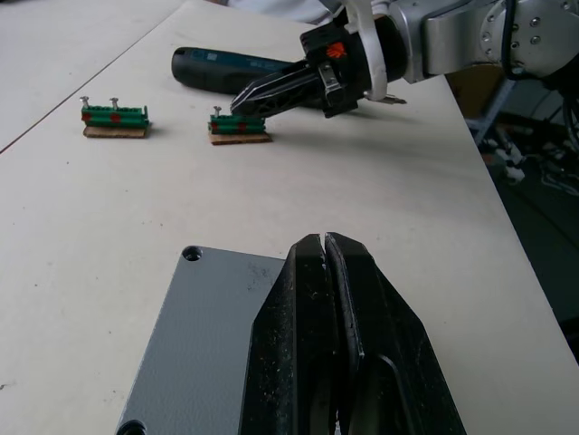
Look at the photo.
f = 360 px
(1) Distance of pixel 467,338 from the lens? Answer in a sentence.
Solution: The range from the camera to pixel 467,338 is 7.9 inches.
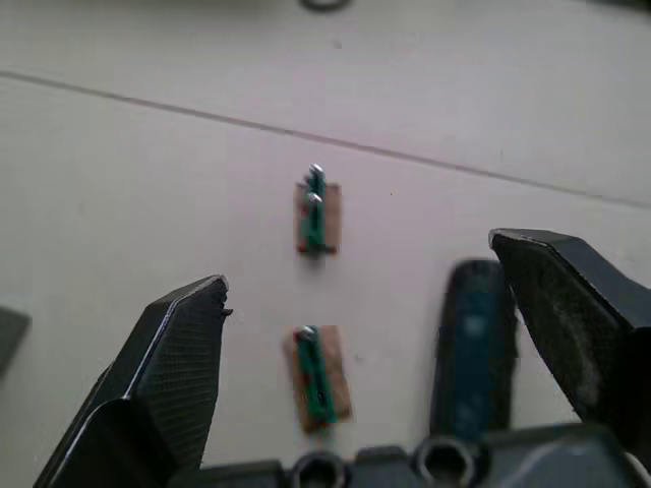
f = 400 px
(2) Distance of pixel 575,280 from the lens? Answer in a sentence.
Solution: The range from the camera to pixel 575,280 is 2.7 inches.
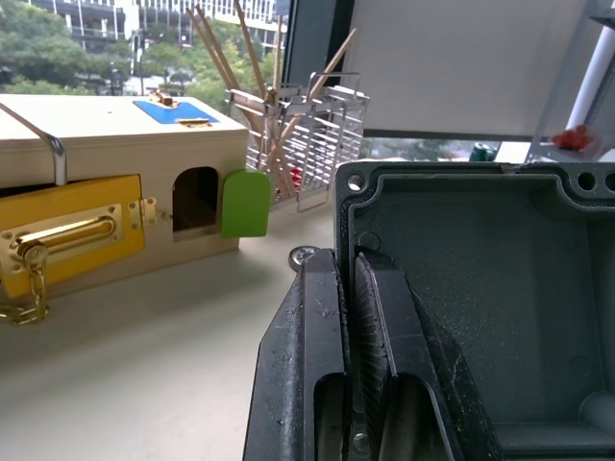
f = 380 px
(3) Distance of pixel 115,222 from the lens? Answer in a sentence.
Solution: The range from the camera to pixel 115,222 is 11.5 inches.
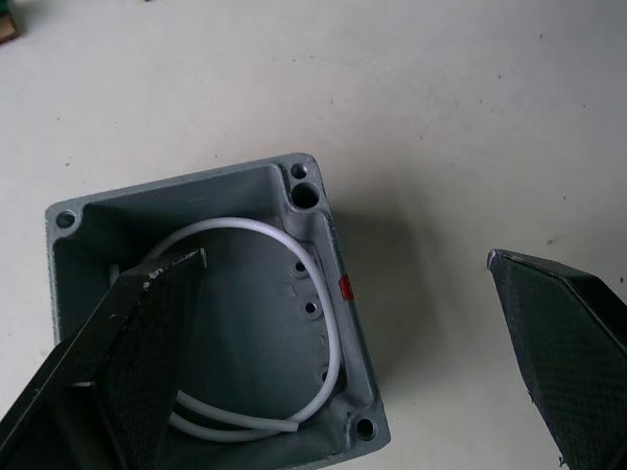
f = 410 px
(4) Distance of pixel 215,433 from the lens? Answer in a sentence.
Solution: The range from the camera to pixel 215,433 is 4.4 inches.
